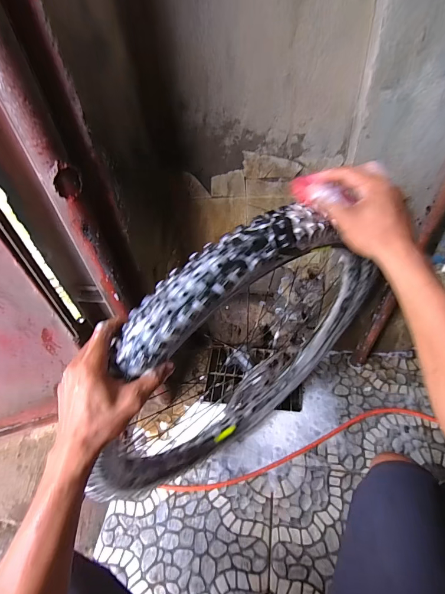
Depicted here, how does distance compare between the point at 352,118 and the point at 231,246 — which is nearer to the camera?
the point at 231,246

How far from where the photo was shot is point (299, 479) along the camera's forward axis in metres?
0.83

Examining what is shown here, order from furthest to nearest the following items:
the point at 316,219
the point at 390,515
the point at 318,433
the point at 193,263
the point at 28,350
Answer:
the point at 318,433 → the point at 28,350 → the point at 390,515 → the point at 316,219 → the point at 193,263

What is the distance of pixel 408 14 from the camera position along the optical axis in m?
0.46

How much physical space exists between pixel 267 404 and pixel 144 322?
641mm

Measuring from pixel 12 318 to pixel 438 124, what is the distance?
873mm

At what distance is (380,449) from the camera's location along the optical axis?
2.831ft

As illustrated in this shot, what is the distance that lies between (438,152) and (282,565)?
89.0cm

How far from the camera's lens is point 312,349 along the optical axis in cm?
86.1

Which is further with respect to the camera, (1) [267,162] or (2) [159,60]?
(1) [267,162]

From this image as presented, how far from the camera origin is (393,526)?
507mm

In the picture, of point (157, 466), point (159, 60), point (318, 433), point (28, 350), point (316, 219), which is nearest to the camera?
point (316, 219)

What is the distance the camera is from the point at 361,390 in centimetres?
97.7

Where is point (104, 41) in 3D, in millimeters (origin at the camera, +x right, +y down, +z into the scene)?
(-186, -405, 521)

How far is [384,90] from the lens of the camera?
52.8cm

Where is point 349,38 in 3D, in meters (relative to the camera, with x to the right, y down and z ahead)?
(0.213, -0.433, 0.551)

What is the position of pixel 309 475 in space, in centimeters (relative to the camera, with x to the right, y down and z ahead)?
(22.1, 45.1, 83.4)

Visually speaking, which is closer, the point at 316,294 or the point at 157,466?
the point at 157,466

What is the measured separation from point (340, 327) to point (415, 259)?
1.651 feet

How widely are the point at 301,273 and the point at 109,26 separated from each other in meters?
0.66

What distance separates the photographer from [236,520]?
777 millimetres

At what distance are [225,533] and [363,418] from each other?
466 millimetres

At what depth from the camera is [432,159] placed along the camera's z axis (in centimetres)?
60.1
